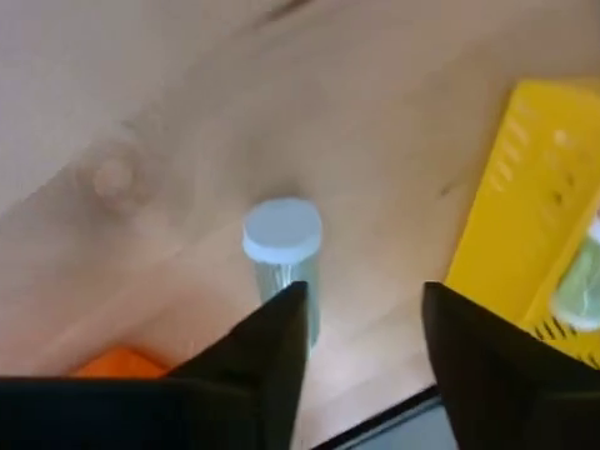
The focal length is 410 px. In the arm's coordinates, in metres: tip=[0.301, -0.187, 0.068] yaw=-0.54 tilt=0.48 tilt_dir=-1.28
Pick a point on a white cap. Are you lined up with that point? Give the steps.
White cap: pixel (284, 220)
Going straight down, the gripper lands at: (287, 177)
Offset right in the image: about -0.007 m
Offset up in the image: about -0.009 m
Image right, in the arm's axes = (cos(yaw), sin(yaw)) = (cos(-0.54), sin(-0.54)) = (0.858, -0.514)
Image up, in the arm's axes = (-sin(yaw), cos(yaw)) = (0.514, 0.858)
Move = offset right * image right + offset up * image up = -0.007 * (0.858, -0.514) + (-0.009) * (0.514, 0.858) = (-0.011, -0.004) m
Goal = tip + move = (0.301, -0.187) + (-0.011, -0.004) = (0.290, -0.191) m
Length of the move = sqrt((-0.011)^2 + (-0.004)^2) = 0.012 m
Lined up (within 0.02 m)? 0.012 < 0.02, so yes
